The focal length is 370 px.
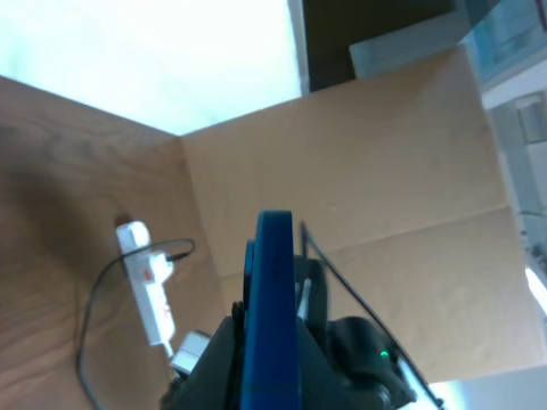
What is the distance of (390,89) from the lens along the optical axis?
35.96 inches

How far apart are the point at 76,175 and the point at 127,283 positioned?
18.4 centimetres

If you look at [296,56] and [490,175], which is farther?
[490,175]

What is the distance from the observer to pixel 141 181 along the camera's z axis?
28.90 inches

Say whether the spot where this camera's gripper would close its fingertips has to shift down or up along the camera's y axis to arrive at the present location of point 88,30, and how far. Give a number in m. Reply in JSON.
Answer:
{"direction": "up", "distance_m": 0.226}

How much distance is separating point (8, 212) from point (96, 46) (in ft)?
0.72

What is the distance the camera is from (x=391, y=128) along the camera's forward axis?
91.9 cm

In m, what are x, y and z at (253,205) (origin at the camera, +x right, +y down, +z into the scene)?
(-0.054, 0.001, 1.000)

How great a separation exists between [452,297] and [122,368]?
0.77 meters

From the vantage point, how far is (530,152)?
2652 millimetres

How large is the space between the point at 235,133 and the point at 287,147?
147mm

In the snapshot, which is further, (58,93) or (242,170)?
(242,170)

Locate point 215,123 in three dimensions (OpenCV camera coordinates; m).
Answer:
(-0.155, -0.219, 0.992)

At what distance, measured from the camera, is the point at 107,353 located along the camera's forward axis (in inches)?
19.57

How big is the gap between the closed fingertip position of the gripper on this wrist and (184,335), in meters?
0.70

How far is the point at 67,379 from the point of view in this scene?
1.365ft

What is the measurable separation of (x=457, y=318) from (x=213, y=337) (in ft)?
3.28

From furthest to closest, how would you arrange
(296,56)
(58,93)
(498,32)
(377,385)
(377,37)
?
(498,32), (377,37), (296,56), (58,93), (377,385)

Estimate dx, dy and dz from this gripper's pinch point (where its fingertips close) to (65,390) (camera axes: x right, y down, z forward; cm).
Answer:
(-23.2, 17.5, 31.3)

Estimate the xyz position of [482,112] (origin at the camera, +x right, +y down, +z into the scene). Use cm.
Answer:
(49.5, -22.0, 88.1)

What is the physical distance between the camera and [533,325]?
0.90 m

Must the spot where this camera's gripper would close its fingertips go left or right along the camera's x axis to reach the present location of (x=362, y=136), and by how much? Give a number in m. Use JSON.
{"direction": "right", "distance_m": 0.227}

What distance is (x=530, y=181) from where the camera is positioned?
2742mm

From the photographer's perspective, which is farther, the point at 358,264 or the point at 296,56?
the point at 358,264

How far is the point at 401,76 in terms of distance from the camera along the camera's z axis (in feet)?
2.98

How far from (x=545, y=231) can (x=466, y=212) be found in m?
2.33

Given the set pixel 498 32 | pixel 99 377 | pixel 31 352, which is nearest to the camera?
pixel 31 352
